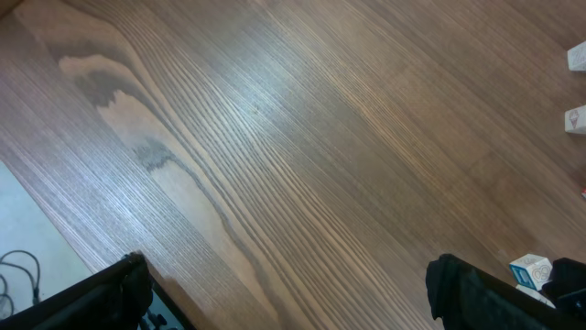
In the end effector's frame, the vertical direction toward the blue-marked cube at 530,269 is down.
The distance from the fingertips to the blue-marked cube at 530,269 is 0.40 m.
